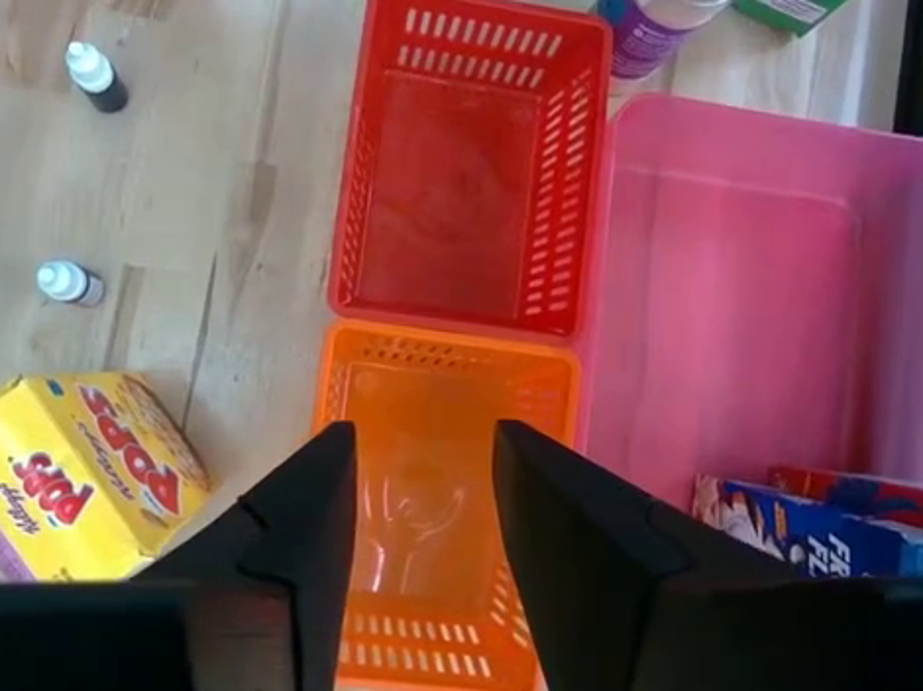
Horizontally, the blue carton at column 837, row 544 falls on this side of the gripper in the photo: right
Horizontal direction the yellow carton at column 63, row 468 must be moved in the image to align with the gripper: right.
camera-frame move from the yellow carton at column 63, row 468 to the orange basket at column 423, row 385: 0.12m right, 0.02m up and 0.13m forward
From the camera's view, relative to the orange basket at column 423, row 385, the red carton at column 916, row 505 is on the right.
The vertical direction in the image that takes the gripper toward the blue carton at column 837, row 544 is down.
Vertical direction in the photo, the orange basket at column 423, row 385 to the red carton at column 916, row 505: down.
